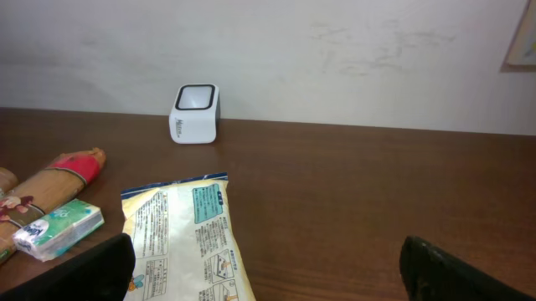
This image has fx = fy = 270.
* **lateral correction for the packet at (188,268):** left
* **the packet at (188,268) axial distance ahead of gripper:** 11.2 cm
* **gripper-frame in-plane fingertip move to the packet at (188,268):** left: 7.3 cm, down: 13.6 cm
